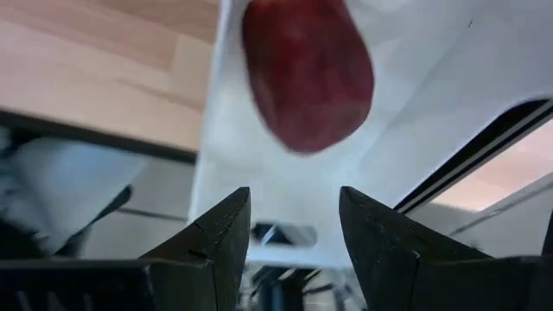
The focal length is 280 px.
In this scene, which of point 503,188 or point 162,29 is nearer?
point 162,29

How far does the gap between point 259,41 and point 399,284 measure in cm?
11.3

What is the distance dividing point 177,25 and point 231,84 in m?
0.046

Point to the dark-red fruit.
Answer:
[308,73]

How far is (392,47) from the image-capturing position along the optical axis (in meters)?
0.167

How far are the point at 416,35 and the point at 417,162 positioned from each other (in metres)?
0.087

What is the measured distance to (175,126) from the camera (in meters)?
0.213

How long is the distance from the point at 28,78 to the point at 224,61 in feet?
0.410

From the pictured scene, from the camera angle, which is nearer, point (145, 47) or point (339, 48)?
point (339, 48)

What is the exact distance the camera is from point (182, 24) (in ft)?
0.508

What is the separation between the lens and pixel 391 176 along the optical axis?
0.219m

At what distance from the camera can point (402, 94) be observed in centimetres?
19.4

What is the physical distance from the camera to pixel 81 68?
17.3 cm

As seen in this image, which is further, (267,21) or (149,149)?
(149,149)

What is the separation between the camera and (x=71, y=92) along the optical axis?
18.6 centimetres

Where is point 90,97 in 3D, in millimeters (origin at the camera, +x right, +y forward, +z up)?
(-125, 189, 40)

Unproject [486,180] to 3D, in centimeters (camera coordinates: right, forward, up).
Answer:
(20.3, 26.7, -2.3)

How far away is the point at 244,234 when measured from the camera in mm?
88
